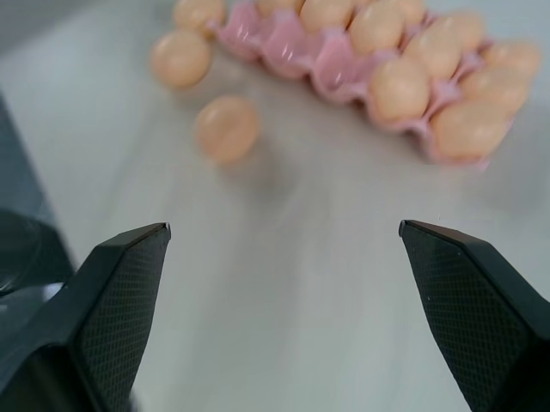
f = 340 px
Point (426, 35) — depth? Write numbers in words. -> Ten inches.
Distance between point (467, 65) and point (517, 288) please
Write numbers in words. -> Ten inches.
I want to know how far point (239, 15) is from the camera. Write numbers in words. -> Eleven inches.
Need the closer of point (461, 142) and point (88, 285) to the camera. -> Point (88, 285).
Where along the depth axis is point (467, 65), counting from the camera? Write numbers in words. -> Ten inches.
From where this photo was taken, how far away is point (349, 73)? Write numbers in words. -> Ten inches.
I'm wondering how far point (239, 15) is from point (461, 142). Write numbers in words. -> Eight inches.
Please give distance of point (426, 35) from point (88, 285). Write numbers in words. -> Eleven inches.
